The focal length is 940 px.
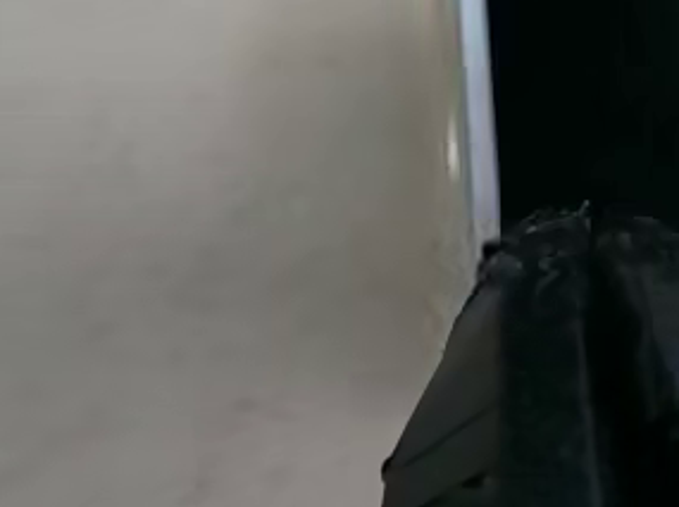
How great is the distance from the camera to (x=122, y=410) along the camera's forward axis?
0.385 feet

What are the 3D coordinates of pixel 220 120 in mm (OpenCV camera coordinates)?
(-15, -17, 120)

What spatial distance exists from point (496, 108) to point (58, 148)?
55 mm

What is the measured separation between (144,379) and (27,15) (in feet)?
0.161

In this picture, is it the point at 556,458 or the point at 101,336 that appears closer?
the point at 556,458

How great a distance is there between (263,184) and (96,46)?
0.028 metres

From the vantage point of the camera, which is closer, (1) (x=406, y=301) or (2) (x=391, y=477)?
(2) (x=391, y=477)

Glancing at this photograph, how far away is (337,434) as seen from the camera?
0.372 feet

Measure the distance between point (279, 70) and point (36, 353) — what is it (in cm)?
4.5

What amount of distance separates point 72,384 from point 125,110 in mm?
34

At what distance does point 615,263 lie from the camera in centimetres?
7.8

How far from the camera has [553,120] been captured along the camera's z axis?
0.111 metres

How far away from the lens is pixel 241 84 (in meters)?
0.121

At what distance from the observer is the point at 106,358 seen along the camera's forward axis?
11.9 centimetres

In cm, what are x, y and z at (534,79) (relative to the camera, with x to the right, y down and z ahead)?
(2.4, -2.1, 11.2)

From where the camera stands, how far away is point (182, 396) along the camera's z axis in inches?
4.60

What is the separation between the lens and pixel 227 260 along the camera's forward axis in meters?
0.118

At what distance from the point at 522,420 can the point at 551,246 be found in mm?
23

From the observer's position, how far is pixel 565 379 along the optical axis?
0.065m

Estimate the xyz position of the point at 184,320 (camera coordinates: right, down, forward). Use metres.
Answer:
(-0.018, 0.008, 0.118)
